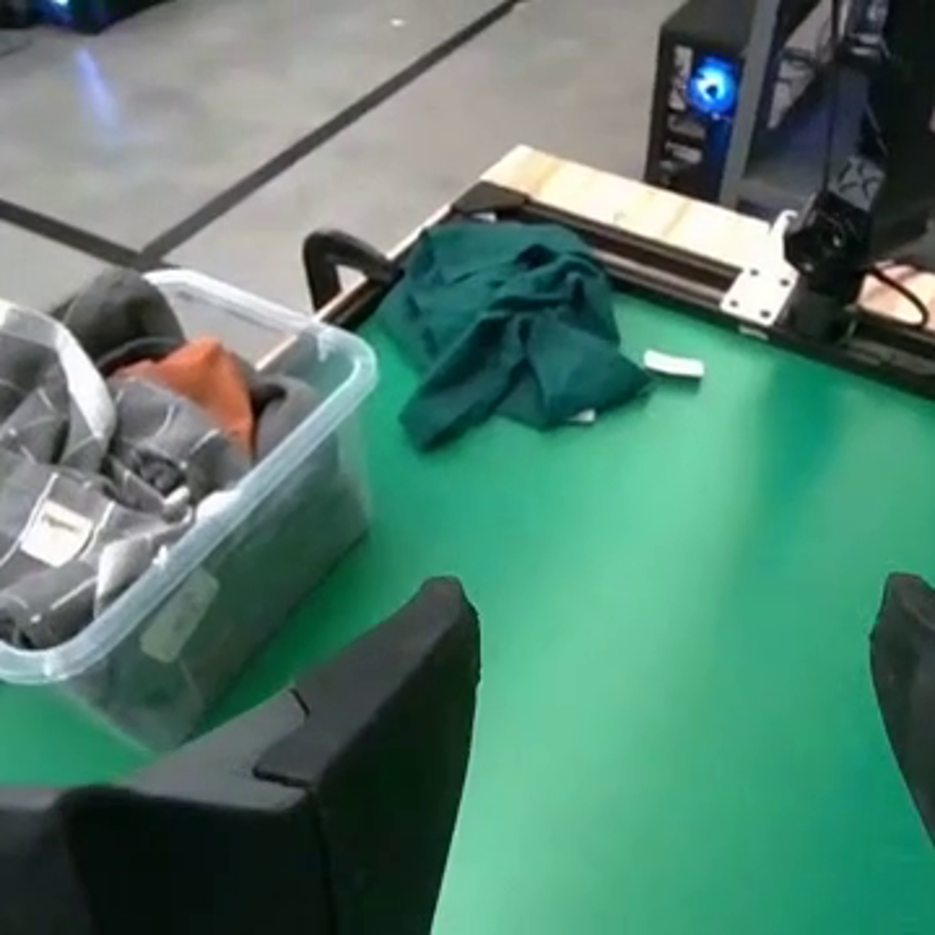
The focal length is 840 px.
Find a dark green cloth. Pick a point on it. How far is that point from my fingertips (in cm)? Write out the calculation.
Where the fingertips would meet: at (673, 622), depth: about 11.0 cm
Dark green cloth: at (497, 315), depth: about 69.6 cm
Forward = object depth - fingertip depth = 69.6 - 11.0 = 58.6 cm
Right of the fingertips: about -9.1 cm
Down from the fingertips: about -15.1 cm
Distance = sqrt(forward^2 + right^2 + down^2) = sqrt(58.6^2 + (-9.1)^2 + (-15.1)^2) = 61.2 cm
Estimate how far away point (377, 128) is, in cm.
268.4
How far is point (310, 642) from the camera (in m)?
0.545
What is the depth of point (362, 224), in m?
2.337
